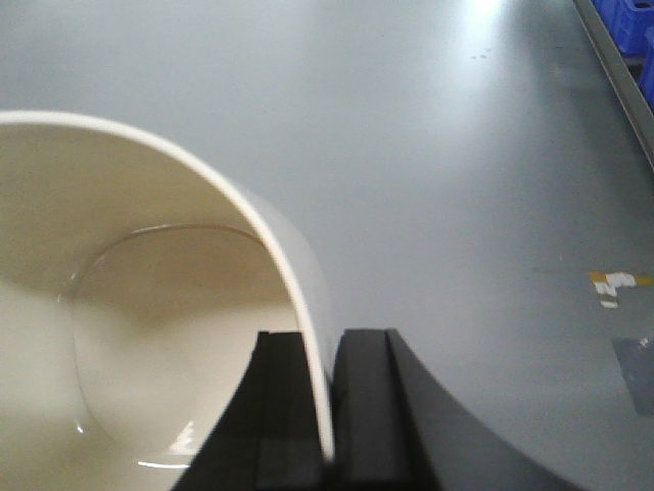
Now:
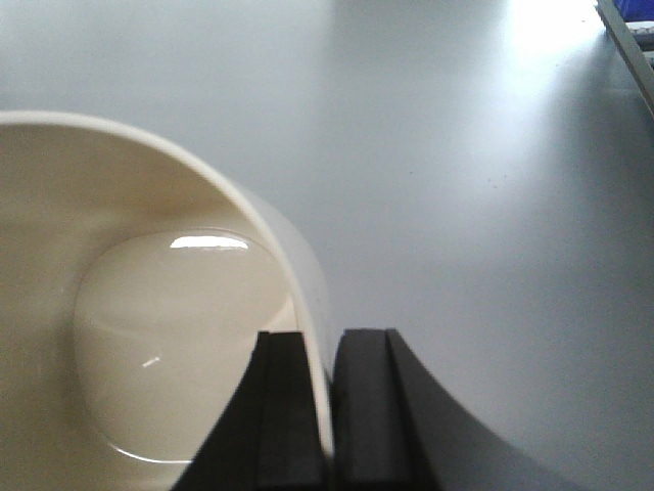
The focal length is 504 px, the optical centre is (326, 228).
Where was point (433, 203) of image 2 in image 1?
[425, 180]
